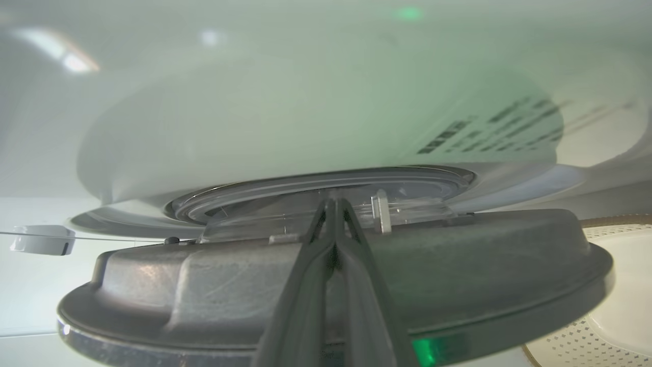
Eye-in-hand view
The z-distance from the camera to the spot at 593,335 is 37.4 centimetres.
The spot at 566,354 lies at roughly 38.2 centimetres from the camera.
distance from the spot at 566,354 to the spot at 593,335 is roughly 5.3 centimetres
